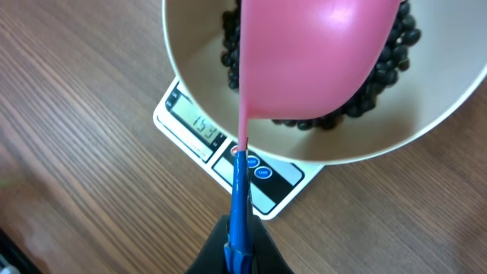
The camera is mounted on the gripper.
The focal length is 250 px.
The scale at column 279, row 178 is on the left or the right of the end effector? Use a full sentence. From the hand's current position, the scale at column 279, row 178 is to the right.
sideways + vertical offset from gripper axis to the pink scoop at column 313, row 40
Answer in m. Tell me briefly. Move the gripper 0.023 m right and 0.066 m up.
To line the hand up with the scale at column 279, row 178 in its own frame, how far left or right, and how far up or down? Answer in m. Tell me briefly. The gripper should go 0.033 m right and 0.051 m down.
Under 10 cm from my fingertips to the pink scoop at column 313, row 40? Yes.
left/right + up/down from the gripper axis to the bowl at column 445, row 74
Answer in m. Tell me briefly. Go 0.107 m right and 0.047 m up.
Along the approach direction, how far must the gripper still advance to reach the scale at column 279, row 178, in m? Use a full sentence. To be level with the scale at column 279, row 178, the gripper must still advance 0.108 m.
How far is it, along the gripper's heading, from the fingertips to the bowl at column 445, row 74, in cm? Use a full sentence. Moving straight along its axis, the tool tip reaches the level of the bowl at column 445, row 74 after 5.9 cm.
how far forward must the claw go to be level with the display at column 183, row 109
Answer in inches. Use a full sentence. To be level with the display at column 183, row 109, the gripper must still advance 5.8 in.
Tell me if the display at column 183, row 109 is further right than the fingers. No.
